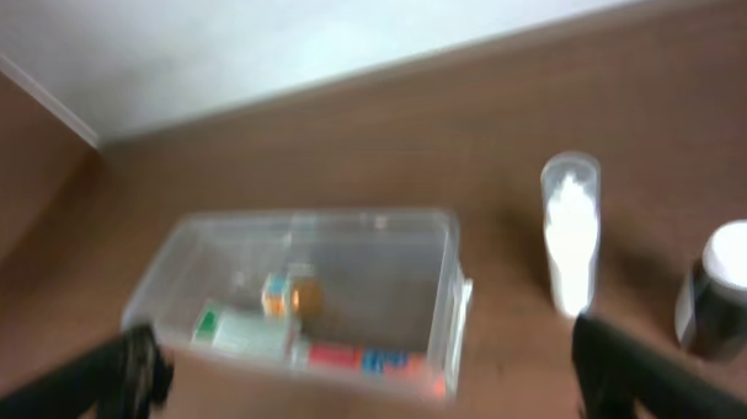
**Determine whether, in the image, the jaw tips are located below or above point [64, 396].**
In the image, the jaw tips are above point [64, 396].

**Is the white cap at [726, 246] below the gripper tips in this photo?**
No.

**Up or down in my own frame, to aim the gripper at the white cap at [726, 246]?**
In gripper coordinates, the vertical direction toward the white cap at [726, 246] is down.

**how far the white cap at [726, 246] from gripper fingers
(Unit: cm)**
The gap between the jaw tips and the white cap at [726, 246] is about 22 cm.

